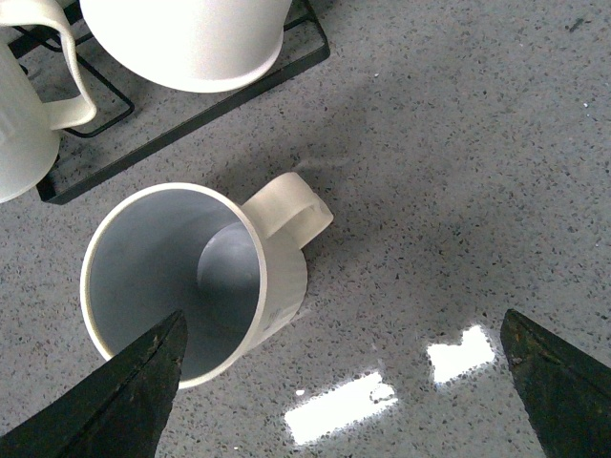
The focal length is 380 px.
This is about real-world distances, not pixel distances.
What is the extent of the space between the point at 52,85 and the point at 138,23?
196 mm

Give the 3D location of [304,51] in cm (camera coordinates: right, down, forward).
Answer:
(-0.1, -11.9, 24.7)

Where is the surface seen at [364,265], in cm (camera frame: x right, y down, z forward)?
(3.5, 1.9, 23.1)

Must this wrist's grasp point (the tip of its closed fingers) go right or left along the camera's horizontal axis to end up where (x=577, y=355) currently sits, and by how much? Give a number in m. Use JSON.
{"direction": "right", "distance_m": 0.049}

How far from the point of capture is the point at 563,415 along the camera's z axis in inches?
3.10

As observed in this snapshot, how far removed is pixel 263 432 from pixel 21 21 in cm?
24.2

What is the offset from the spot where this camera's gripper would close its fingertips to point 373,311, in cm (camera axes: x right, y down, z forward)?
(3.3, 2.4, 12.7)

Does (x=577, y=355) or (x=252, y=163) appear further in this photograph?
(x=252, y=163)

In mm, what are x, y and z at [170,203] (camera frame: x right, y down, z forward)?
(-61, -13, 171)

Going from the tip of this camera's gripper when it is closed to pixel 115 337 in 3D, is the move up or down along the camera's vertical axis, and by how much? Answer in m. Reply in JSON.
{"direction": "down", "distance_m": 0.022}

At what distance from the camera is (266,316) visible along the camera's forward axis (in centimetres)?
15.3

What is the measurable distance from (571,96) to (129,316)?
0.867ft

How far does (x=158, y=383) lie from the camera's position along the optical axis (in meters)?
0.082

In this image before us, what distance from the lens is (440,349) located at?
0.714ft

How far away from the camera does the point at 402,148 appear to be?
23.2 centimetres

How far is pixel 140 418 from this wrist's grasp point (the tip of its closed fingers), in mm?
50

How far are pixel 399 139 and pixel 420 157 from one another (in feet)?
0.056

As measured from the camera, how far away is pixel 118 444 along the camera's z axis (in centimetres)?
7.0

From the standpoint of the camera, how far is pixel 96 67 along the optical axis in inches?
11.04

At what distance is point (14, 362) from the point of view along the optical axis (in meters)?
0.274

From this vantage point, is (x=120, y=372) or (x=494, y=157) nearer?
(x=120, y=372)

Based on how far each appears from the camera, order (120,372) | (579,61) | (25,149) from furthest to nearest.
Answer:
(579,61) > (25,149) > (120,372)

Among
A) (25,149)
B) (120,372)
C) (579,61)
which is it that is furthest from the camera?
(579,61)

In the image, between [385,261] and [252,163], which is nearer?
[385,261]

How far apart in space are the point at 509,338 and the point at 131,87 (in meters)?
0.283

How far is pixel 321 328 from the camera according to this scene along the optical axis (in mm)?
232

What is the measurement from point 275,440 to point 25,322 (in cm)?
20.1
